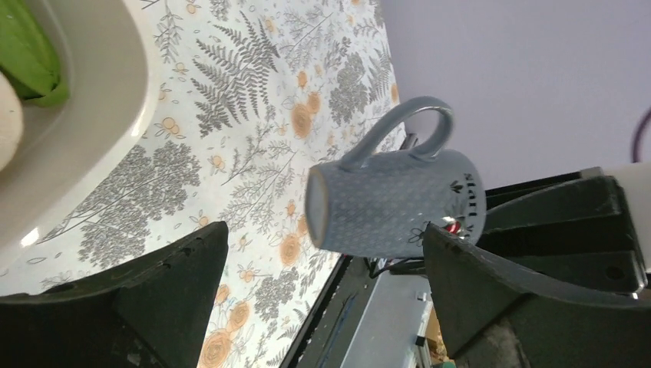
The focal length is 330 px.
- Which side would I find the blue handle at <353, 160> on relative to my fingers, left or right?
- right
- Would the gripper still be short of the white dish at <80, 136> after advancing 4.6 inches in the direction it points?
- no
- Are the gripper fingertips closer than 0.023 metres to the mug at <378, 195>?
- no
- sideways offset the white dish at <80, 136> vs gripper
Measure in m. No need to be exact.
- 0.14 metres to the left
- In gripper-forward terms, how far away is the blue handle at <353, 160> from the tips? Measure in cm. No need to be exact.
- 4 centimetres
